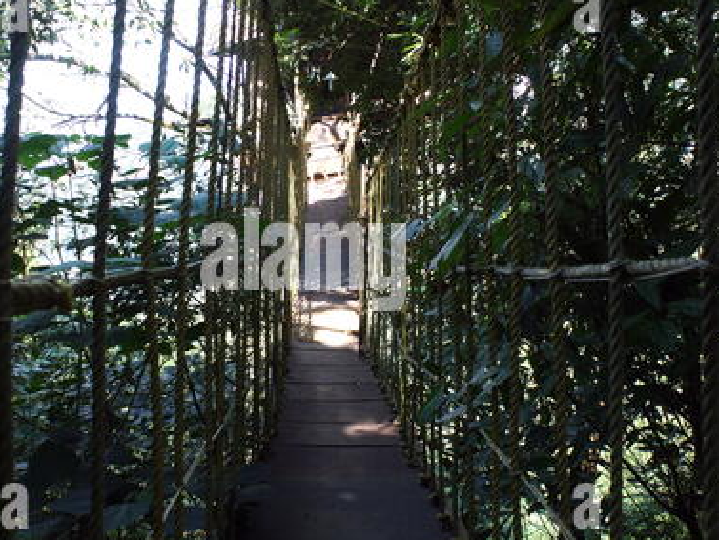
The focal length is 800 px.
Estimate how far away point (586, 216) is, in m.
1.966
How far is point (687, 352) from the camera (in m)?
1.818
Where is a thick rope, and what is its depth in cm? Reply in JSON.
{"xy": [515, 283], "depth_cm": 180.3}
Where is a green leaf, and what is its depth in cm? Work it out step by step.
Position in the image: (451, 249)
Endpoints: (437, 271), (472, 214)
Size in pixels = sqrt((472 - 437)**2 + (271 - 214)**2) = 67 px
True size ~ 17.1 cm
Distance = focal length * true size / size in pixels = 800 * 17.1 / 67 = 204.2 cm
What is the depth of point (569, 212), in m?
1.908
